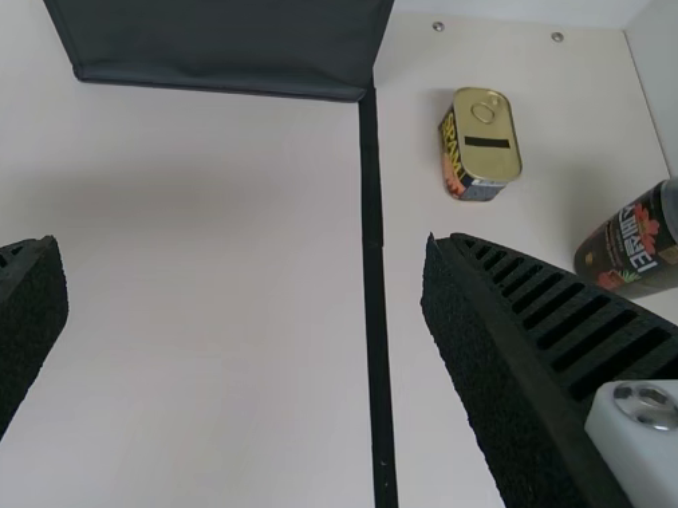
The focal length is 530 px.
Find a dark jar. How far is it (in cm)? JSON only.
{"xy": [657, 237], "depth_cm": 38.2}
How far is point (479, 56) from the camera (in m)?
0.58
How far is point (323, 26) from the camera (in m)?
0.46
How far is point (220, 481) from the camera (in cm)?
38.5
